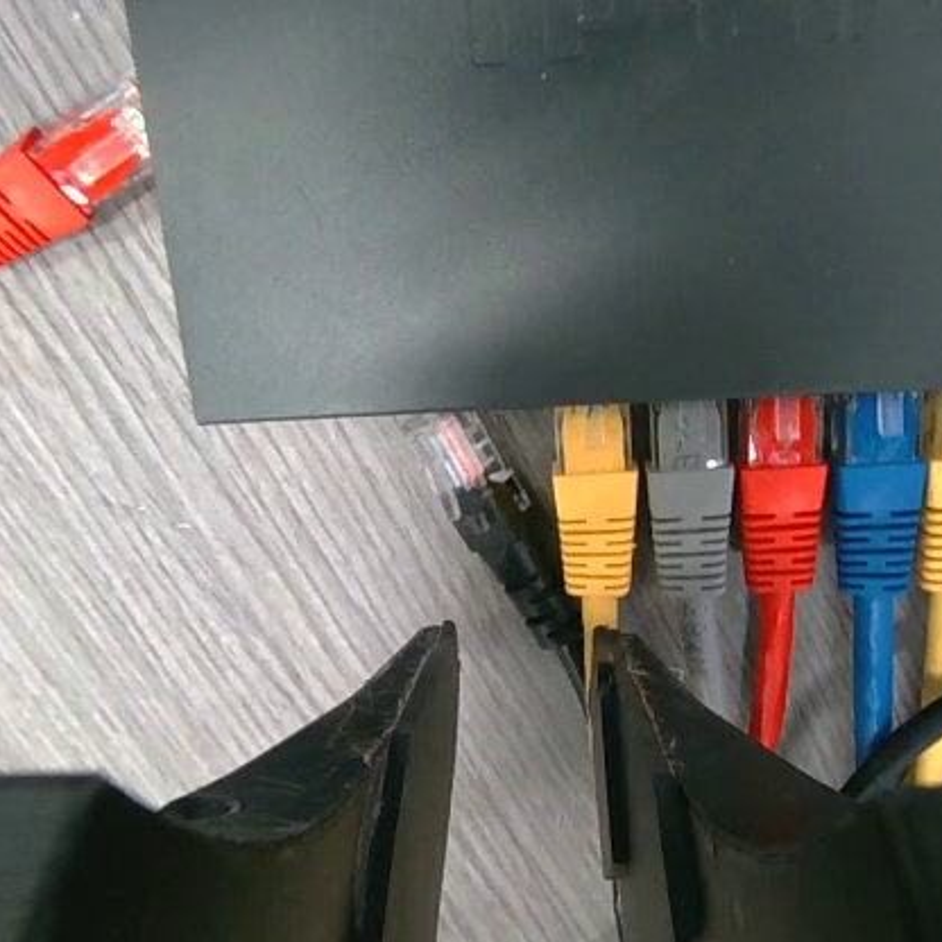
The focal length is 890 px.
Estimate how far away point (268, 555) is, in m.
0.161
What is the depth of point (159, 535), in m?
0.160
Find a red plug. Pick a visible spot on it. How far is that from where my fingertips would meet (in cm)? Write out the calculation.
Where the fingertips would meet: at (528, 649), depth ~ 14.9 cm
Red plug: at (784, 474), depth ~ 13.4 cm
Ahead = object depth - fingertip depth = 13.4 - 14.9 = -1.5 cm
Right of the fingertips ~ 3.9 cm
Down from the fingertips ~ -2.8 cm
Straight-line distance = sqrt(ahead**2 + right**2 + down**2) = sqrt((-1.5)**2 + 3.9**2 + (-2.8)**2) = 5.0 cm
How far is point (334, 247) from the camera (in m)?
0.119
